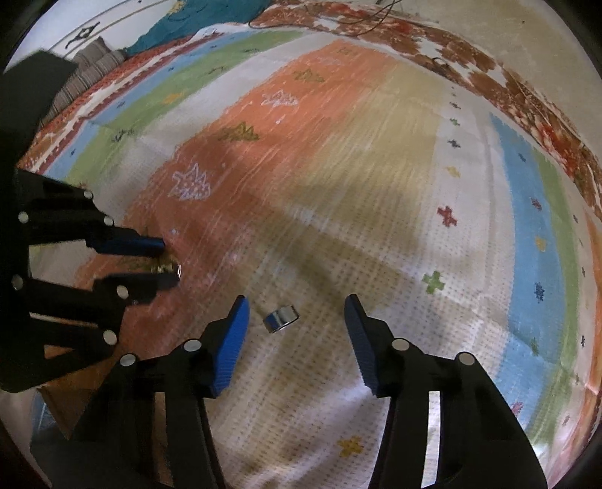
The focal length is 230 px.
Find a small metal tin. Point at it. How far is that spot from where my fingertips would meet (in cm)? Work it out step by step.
Where the fingertips would meet: pixel (302, 310), depth: about 12.9 cm
Small metal tin: pixel (287, 315), depth: about 12.1 cm
Ahead = object depth - fingertip depth = 12.1 - 12.9 = -0.8 cm
Right of the fingertips: about -0.8 cm
Down from the fingertips: about 0.1 cm
Distance = sqrt(ahead^2 + right^2 + down^2) = sqrt((-0.8)^2 + (-0.8)^2 + 0.1^2) = 1.1 cm
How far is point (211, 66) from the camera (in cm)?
26.0
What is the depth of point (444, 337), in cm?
11.8
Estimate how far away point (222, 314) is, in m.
0.128
